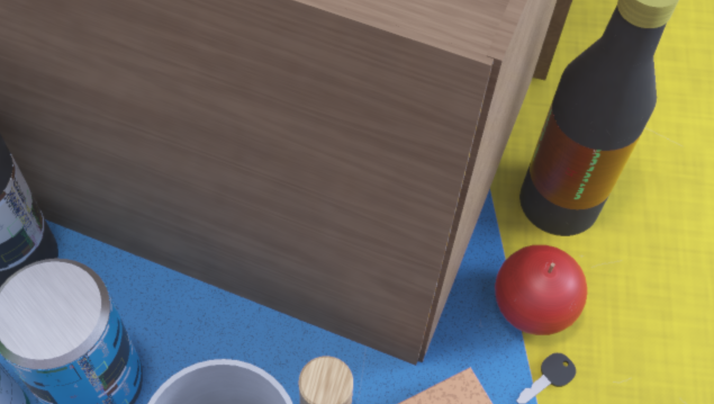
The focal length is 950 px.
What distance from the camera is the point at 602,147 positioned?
0.589 metres

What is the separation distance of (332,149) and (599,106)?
0.197 m

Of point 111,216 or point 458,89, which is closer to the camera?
point 458,89

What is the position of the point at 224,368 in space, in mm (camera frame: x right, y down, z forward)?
(-74, 93, 529)

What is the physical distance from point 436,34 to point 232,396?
0.297 metres

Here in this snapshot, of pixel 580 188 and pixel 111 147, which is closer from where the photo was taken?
pixel 111 147

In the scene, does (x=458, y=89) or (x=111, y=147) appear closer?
(x=458, y=89)

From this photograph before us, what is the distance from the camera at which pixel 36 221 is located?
0.617 metres

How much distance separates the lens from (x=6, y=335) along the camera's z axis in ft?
1.671

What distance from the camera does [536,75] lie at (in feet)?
2.474

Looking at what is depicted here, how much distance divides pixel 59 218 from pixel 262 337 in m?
0.170

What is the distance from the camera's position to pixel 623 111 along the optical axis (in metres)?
0.563

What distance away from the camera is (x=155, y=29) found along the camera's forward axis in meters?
0.422

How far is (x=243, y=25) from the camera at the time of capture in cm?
39.4

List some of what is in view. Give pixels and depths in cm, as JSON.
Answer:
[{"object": "bottle", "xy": [599, 109], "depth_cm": 56.5}, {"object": "key", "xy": [550, 376], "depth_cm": 63.3}, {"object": "can", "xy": [66, 342], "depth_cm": 50.9}, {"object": "cylinder", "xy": [325, 397], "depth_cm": 53.8}]

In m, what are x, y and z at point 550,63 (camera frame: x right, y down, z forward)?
(0.151, -0.108, 0.737)

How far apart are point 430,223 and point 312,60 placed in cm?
11.7

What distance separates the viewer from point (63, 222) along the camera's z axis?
0.672m
